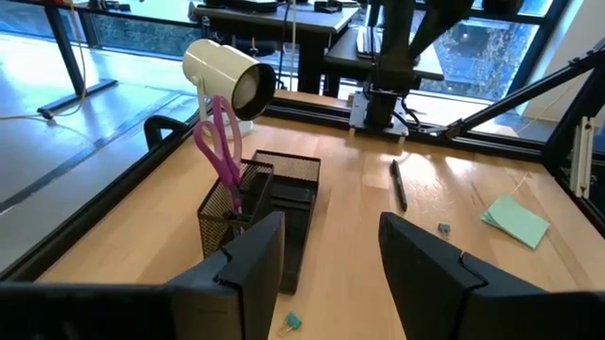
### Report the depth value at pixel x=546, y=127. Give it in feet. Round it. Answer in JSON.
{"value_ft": 9}

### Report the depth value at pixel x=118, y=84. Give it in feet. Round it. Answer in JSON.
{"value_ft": 9}

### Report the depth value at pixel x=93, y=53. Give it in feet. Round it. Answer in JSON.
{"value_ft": 11}

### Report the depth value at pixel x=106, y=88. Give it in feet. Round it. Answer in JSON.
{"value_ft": 9}

